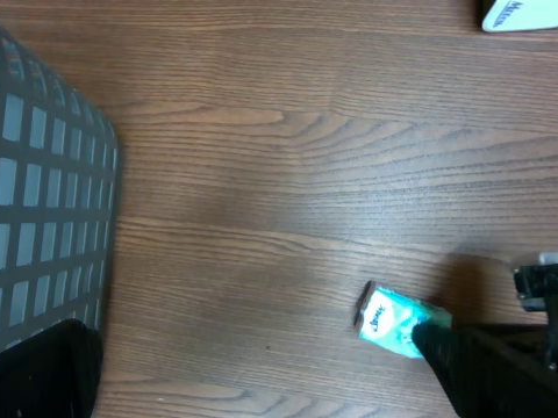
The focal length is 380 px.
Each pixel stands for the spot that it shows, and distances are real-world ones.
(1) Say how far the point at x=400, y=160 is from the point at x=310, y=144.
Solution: about 9.0 cm
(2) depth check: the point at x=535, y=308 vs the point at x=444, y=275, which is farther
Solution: the point at x=444, y=275
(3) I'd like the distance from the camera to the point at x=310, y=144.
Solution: about 38.3 cm
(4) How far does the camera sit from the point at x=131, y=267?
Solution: about 39.1 cm
